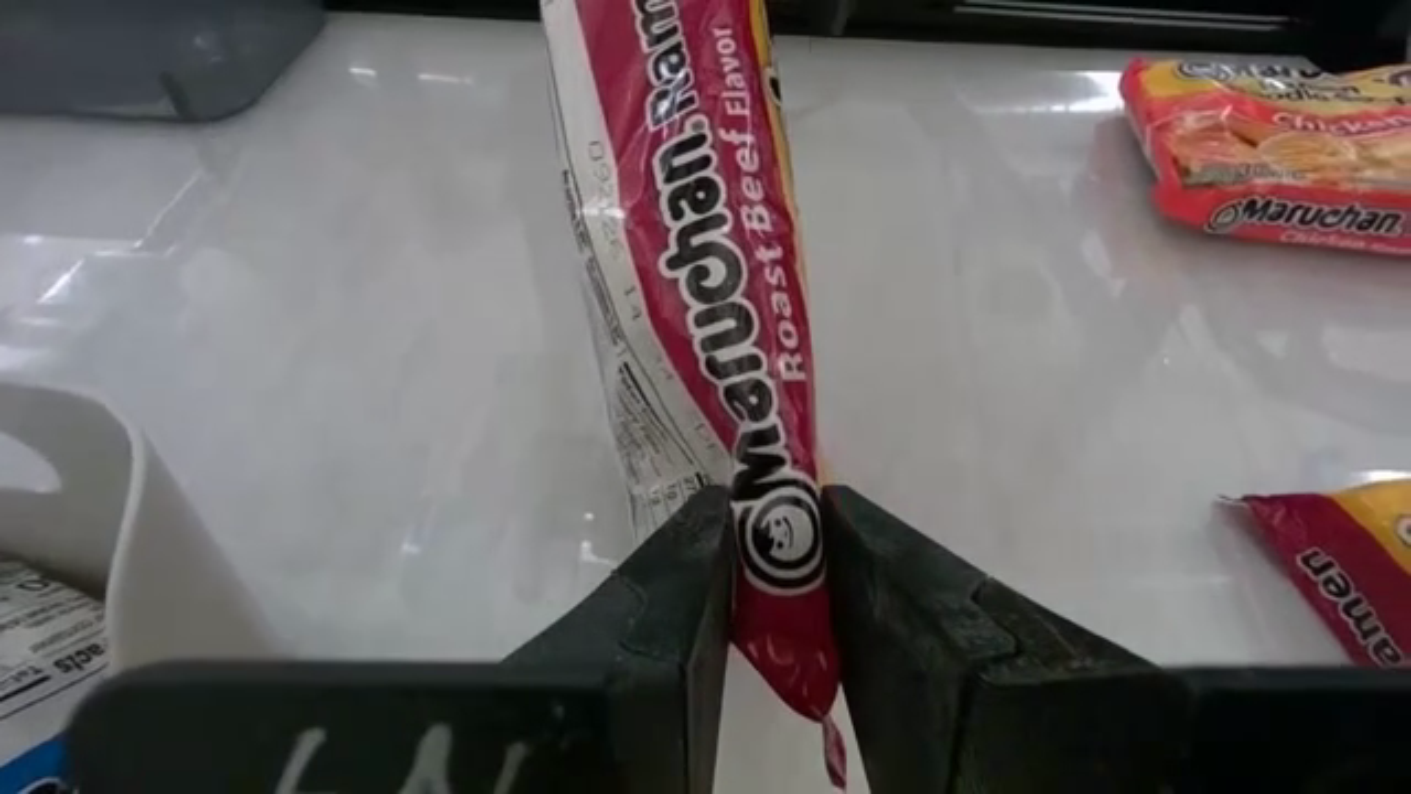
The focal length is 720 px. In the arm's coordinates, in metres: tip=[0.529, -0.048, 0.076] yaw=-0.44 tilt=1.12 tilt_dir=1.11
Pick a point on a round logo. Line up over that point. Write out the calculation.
Round logo: pixel (777, 526)
Where the gripper would land: (777, 527)
Gap right in the picture ≈ -0.002 m
Gap up in the picture ≈ -0.008 m
Picture right, in the arm's axes = (cos(yaw), sin(yaw)) = (cos(-0.44), sin(-0.44)) = (0.905, -0.426)
Picture up, in the arm's axes = (-sin(yaw), cos(yaw)) = (0.426, 0.905)
Move = gap right * picture right + gap up * picture up = -0.002 * (0.905, -0.426) + (-0.008) * (0.426, 0.905) = (-0.005, -0.006) m
New position = tip + move = (0.529, -0.048) + (-0.005, -0.006) = (0.524, -0.054) m
Length of the move = sqrt((-0.005)^2 + (-0.006)^2) = 0.008 m
Lined up before moving (within 0.02 m)? 0.008 < 0.02, so yes
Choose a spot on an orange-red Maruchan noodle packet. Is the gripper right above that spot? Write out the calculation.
Orange-red Maruchan noodle packet: pixel (1275, 142)
Where the gripper would land: (777, 527)
Gap right in the picture ≈ 0.204 m
Gap up in the picture ≈ 0.196 m
Picture right, in the arm's axes = (cos(yaw), sin(yaw)) = (cos(-0.44), sin(-0.44)) = (0.905, -0.426)
Picture up, in the arm's axes = (-sin(yaw), cos(yaw)) = (0.426, 0.905)
Move = gap right * picture right + gap up * picture up = 0.204 * (0.905, -0.426) + 0.196 * (0.426, 0.905) = (0.268, 0.090) m
New position = tip + move = (0.529, -0.048) + (0.268, 0.090) = (0.797, 0.042) m
Length of the move = sqrt(0.268^2 + 0.090^2) = 0.283 m
Lined up (within 0.02 m)? 0.283 >= 0.02, so no
